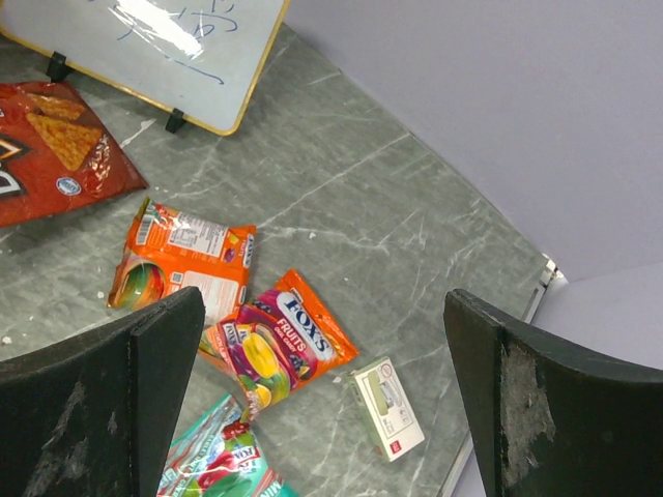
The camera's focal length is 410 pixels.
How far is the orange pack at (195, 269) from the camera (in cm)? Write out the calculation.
Actual size ≈ 14.3 cm
Opposite edges: (124, 250), (247, 283)
Size in the image = √((247 − 124)² + (283 − 250)²) = 127 px
Distance from the camera = focal length × actual size ÷ size in the image = 410 × 14.3 ÷ 127 = 46.2 cm
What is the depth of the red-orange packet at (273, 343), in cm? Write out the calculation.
Actual size ≈ 11.7 cm
Opposite edges: (245, 304), (303, 385)
Size in the image = √((303 − 245)² + (385 − 304)²) = 100 px
Distance from the camera = focal length × actual size ÷ size in the image = 410 × 11.7 ÷ 100 = 48.0 cm
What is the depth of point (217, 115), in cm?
53.2
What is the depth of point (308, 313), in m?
0.521
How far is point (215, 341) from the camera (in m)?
0.439
